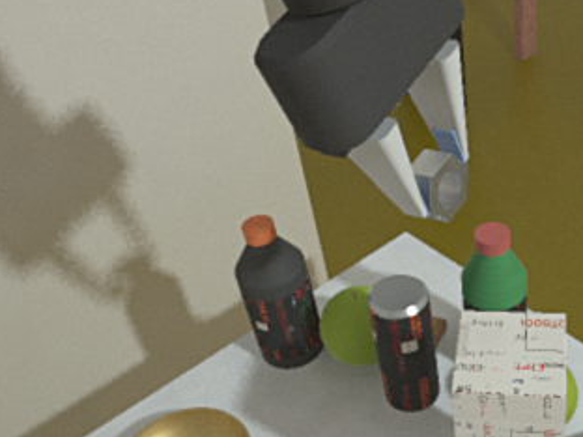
Compare the can at pixel (404, 342) with the nut at pixel (449, 187): which one is closer to the camera?
a) the can
b) the nut
b) the nut
Tell me the distance from the viewpoint to the point at (443, 286).
a) 52.2 inches
b) 32.4 inches
b) 32.4 inches
Need to know the nearer one: the point at (49, 169) or the point at (333, 309).
a) the point at (333, 309)
b) the point at (49, 169)
a) the point at (333, 309)
The can at pixel (404, 342) and the nut at pixel (449, 187): distance?
a) 4.8 inches
b) 7.7 inches
b) 7.7 inches
Estimate how far from the lens the point at (419, 396) is.
a) 26.8 inches
b) 12.4 inches
a) 26.8 inches
Depth of the point at (490, 307) from the viewer?
a) 6.9 inches
b) 25.5 inches
c) 13.3 inches
d) 3.6 inches
b) 25.5 inches
depth from camera for the point at (284, 292)
a) 62.8 inches
b) 42.0 inches
c) 28.1 inches
c) 28.1 inches
How far is the point at (408, 381) from where the picture was taken?
a) 124.9 inches
b) 26.3 inches
c) 44.2 inches
d) 74.3 inches
b) 26.3 inches
